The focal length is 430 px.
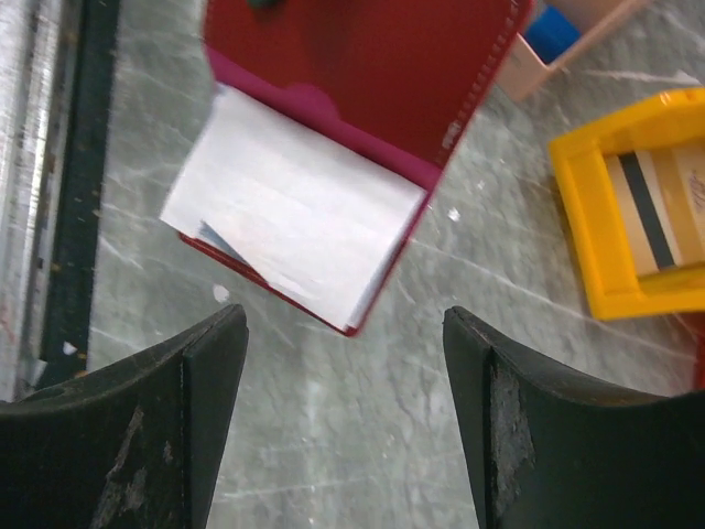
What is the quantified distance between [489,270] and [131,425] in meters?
0.25

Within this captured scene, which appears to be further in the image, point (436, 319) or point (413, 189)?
point (436, 319)

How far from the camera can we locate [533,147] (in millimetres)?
310

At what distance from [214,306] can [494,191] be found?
0.657 feet

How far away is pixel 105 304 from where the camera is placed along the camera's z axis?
0.828 ft

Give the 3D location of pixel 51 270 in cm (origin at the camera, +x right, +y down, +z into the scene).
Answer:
(-18.9, 0.6, 26.2)

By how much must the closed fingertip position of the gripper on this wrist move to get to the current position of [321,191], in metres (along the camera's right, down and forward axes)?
(-0.012, -0.043, 0.012)

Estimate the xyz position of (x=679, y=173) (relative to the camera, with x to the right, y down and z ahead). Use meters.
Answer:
(0.230, -0.063, 0.309)

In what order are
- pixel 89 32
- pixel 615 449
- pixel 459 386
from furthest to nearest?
pixel 89 32
pixel 459 386
pixel 615 449

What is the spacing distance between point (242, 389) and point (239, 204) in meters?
0.14

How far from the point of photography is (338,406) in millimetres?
264

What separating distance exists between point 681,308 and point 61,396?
284 millimetres

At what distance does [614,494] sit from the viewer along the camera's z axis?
0.187 ft

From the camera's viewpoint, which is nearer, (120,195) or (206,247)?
(206,247)

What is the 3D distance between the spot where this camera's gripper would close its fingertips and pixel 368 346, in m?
0.13

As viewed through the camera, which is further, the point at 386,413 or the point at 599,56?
the point at 599,56

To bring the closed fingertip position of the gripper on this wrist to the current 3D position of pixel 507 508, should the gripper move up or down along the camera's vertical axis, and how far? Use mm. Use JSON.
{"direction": "down", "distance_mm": 34}

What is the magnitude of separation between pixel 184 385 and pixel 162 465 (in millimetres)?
17

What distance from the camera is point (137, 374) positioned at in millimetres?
88

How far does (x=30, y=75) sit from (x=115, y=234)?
0.11 metres

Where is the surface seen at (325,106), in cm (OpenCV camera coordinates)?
(-1.2, -5.4, 15.1)

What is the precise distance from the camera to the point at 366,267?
0.16 m

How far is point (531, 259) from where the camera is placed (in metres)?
0.30

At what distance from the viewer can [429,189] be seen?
16.1cm

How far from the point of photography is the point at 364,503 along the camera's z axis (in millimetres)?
259

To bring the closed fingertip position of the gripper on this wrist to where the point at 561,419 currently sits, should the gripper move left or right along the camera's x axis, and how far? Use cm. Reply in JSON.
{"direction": "right", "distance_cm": 3.3}

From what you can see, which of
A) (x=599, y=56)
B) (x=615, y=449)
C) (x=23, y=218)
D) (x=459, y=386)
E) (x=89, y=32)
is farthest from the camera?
(x=599, y=56)
